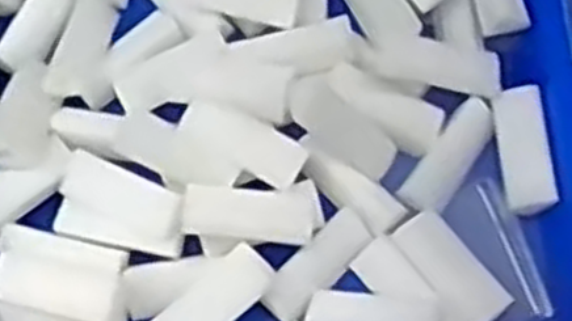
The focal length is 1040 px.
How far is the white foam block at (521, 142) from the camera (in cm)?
37.9
